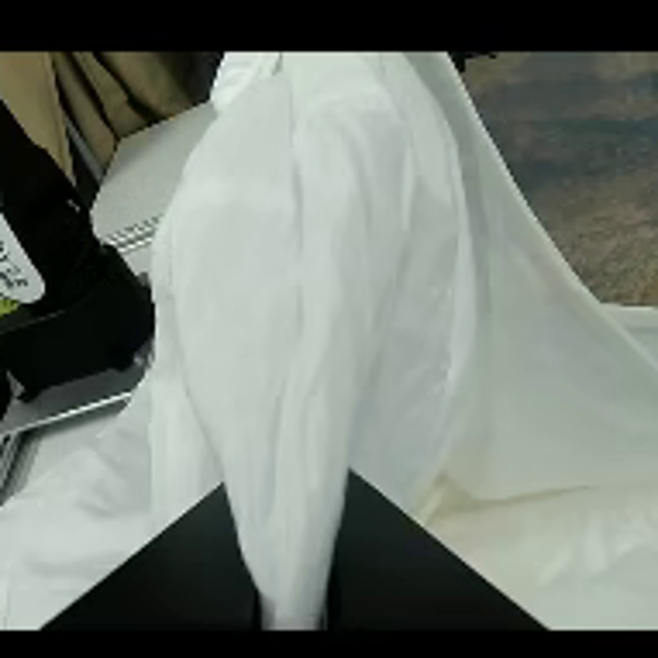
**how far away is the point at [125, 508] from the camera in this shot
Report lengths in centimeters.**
35.7

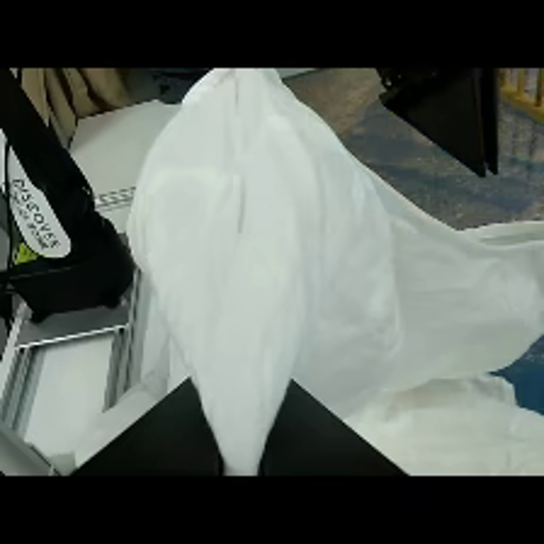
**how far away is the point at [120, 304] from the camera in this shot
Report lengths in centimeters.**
71.3

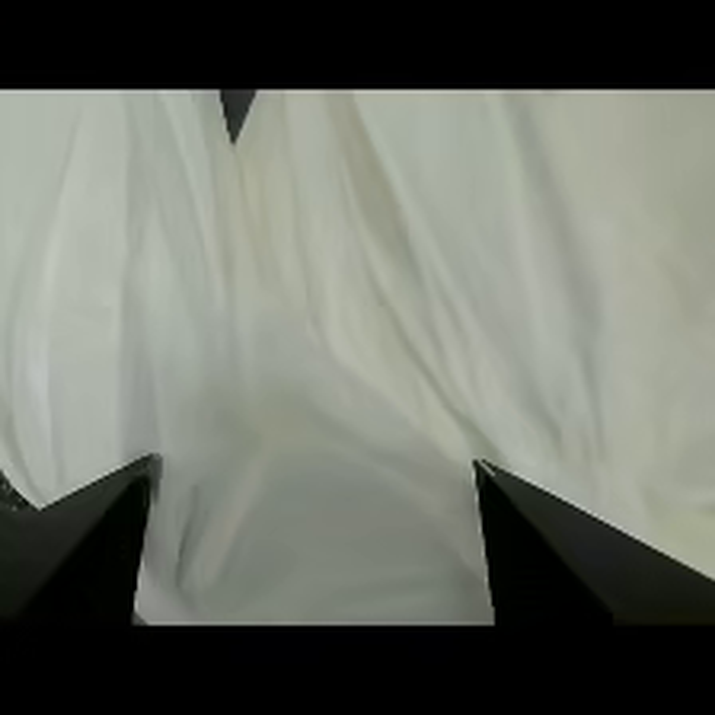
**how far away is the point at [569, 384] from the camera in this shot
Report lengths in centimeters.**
23.0

